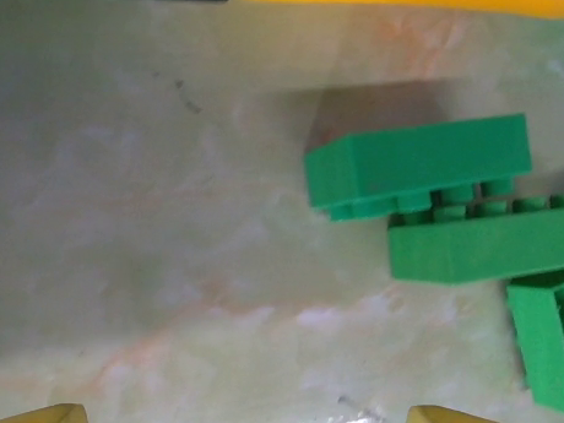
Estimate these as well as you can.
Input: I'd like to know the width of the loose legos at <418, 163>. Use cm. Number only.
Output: 2.4
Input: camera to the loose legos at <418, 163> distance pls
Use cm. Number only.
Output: 14.0
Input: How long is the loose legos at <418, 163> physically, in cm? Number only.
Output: 7.0
